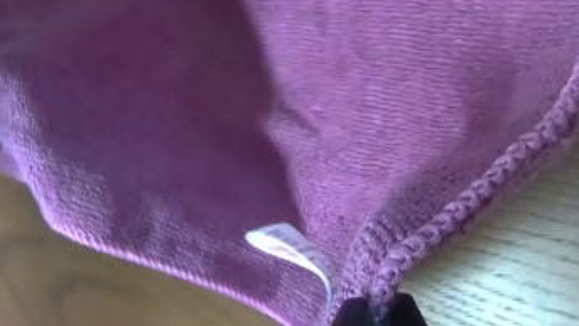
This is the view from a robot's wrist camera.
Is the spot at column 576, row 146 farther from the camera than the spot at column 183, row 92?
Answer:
Nope.
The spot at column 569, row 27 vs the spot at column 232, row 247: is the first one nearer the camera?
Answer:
Yep.
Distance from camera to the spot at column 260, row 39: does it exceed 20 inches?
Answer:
Nope.
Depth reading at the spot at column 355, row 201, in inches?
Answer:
The spot at column 355, row 201 has a depth from the camera of 7.8 inches.
